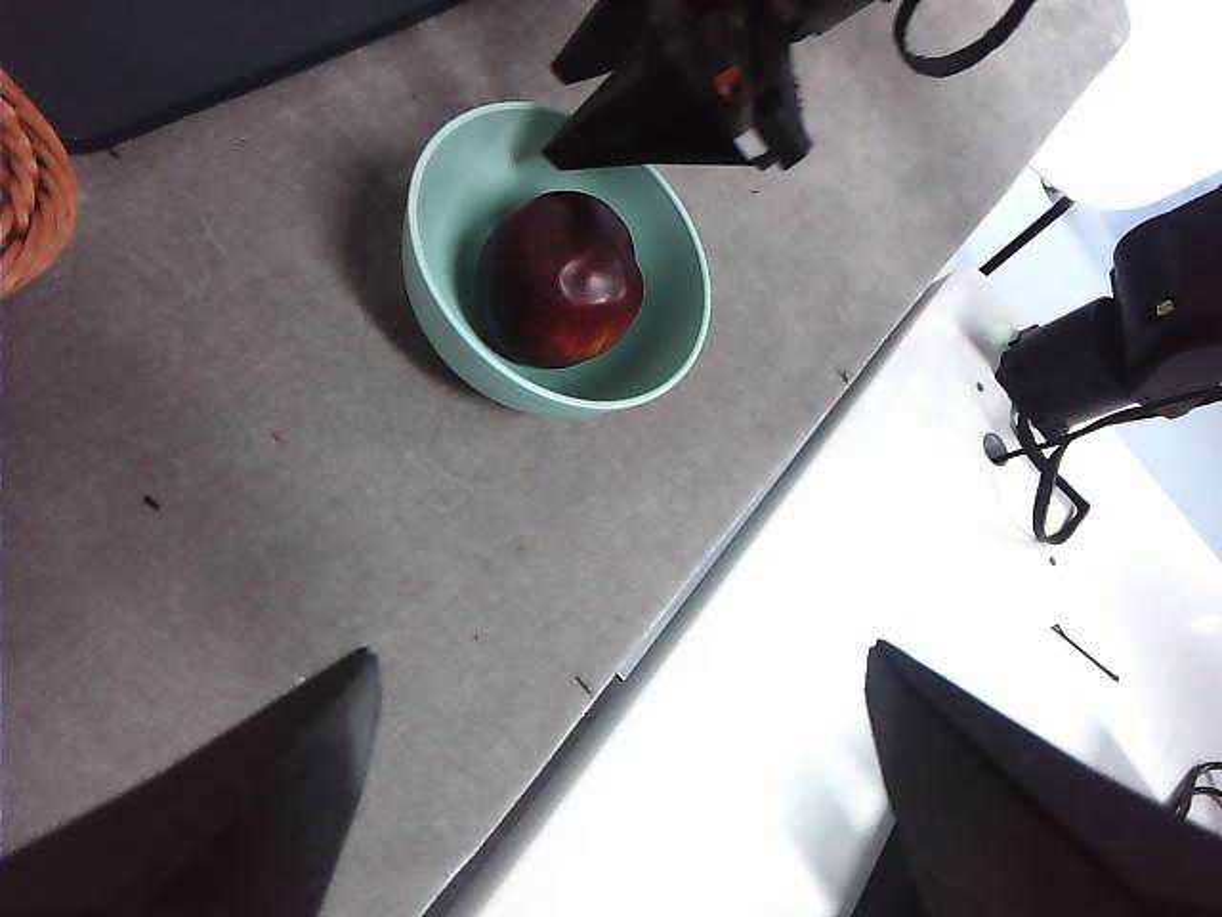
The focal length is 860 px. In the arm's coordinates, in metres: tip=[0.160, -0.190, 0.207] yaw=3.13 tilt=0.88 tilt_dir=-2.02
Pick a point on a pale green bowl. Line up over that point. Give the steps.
Pale green bowl: pixel (482, 167)
Going straight down, the gripper lands at: (361, 767)
Gap right in the picture ≈ 0.013 m
Gap up in the picture ≈ 0.214 m
Picture right, in the arm's axes = (cos(yaw), sin(yaw)) = (cos(3.13), sin(3.13)) = (-1.000, 0.012)
Picture up, in the arm's axes = (-sin(yaw), cos(yaw)) = (-0.012, -1.000)
Move = gap right × picture right + gap up × picture up = 0.013 × (-1.000, 0.012) + 0.214 × (-0.012, -1.000) = (-0.016, -0.214) m
Target = tip + move = (0.160, -0.190) + (-0.016, -0.214) = (0.144, -0.404) m
Length of the move = √((-0.016)² + (-0.214)²) = 0.215 m
Lined up before the move (within 0.02 m)? 0.215 ≥ 0.02, so no
